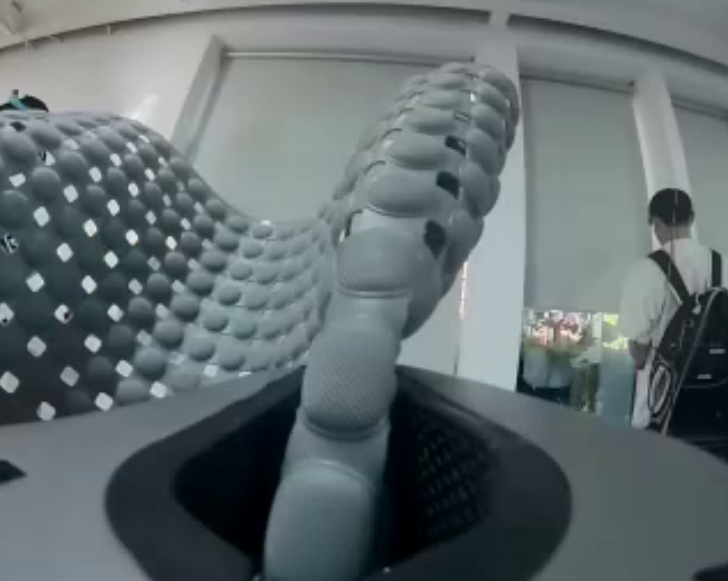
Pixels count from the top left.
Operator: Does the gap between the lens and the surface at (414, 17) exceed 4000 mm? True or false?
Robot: false
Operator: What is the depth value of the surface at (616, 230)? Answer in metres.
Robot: 1.570 m
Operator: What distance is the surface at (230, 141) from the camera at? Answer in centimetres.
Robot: 171.4 cm
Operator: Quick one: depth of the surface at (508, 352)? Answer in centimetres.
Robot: 139.9 cm
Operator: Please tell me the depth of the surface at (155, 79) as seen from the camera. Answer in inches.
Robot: 64.1 in
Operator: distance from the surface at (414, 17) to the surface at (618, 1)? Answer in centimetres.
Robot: 119.5 cm
